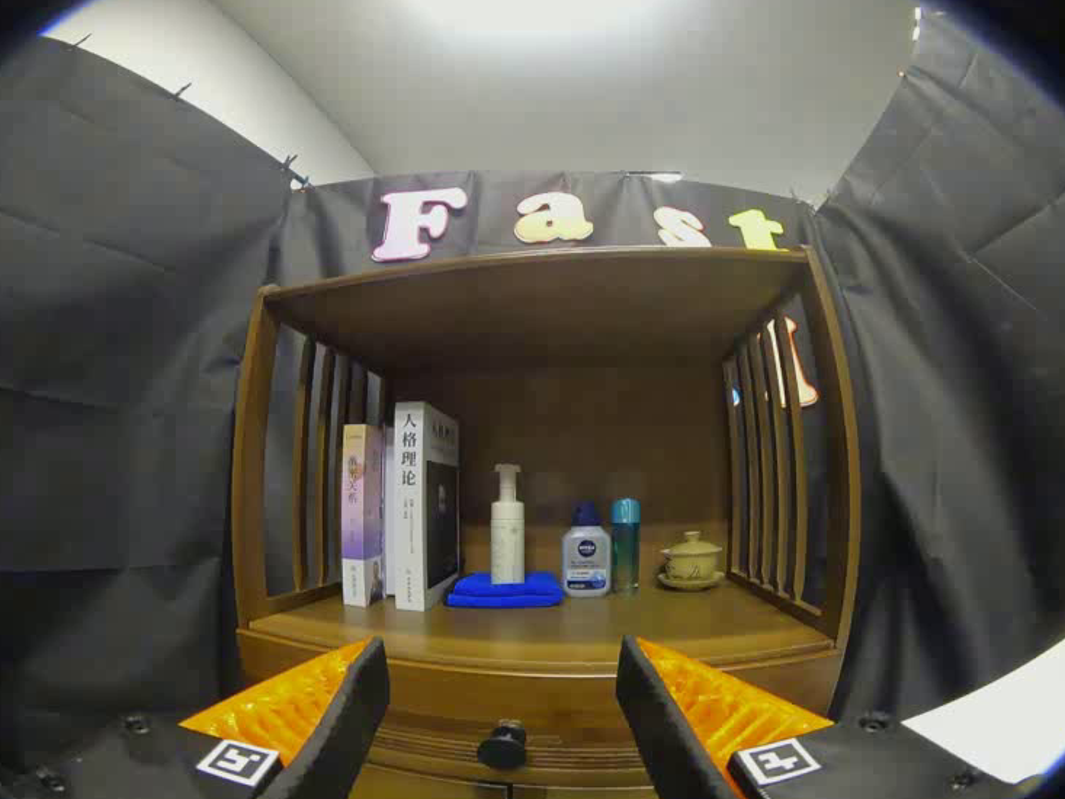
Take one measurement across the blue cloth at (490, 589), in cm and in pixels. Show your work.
Actual size ~ 12.4 cm
Edge pixels: (452, 589), (560, 589)
Size in pixels = 560 - 452 = 108 px
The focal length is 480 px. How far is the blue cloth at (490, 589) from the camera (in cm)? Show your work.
Distance from the camera = focal length * actual size / size in pixels = 480 * 12.4 / 108 = 55.1 cm
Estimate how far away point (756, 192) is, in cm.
139.4
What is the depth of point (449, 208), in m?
1.325
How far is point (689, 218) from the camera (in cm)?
131.5
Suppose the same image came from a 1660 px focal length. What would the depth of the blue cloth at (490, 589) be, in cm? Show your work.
Distance from the camera = focal length * actual size / size in pixels = 1660 * 12.4 / 108 = 190.6 cm
